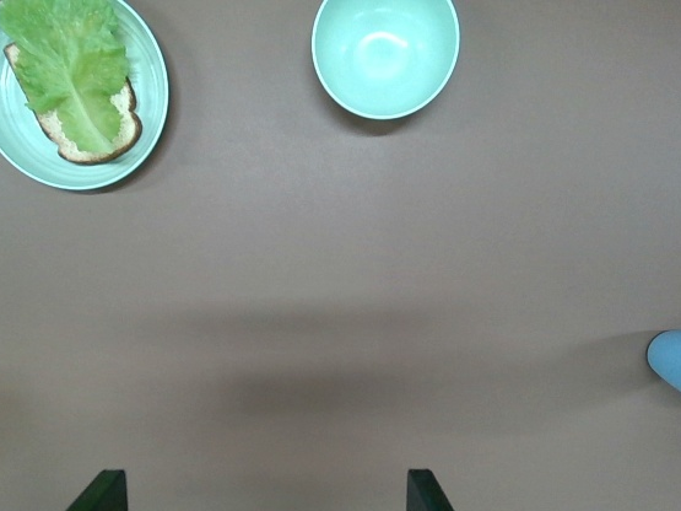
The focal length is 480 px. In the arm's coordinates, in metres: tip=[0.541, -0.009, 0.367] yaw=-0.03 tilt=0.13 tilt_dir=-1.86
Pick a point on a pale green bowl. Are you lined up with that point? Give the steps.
Pale green bowl: at (385, 54)
Going straight down, the gripper lands at: (299, 286)
Error right in the picture ~ 0.091 m
Error up in the picture ~ 0.236 m
Picture right, in the arm's axes = (cos(yaw), sin(yaw)) = (cos(-0.03), sin(-0.03)) = (1.000, -0.030)
Picture up, in the arm's axes = (-sin(yaw), cos(yaw)) = (0.030, 1.000)
Move = error right * picture right + error up * picture up = 0.091 * (1.000, -0.030) + 0.236 * (0.030, 1.000) = (0.098, 0.233) m
Goal = tip + move = (0.541, -0.009) + (0.098, 0.233) = (0.639, 0.224) m
Length of the move = sqrt(0.098**2 + 0.233**2) = 0.253 m
Lined up (within 0.02 m)? 0.253 >= 0.02, so no
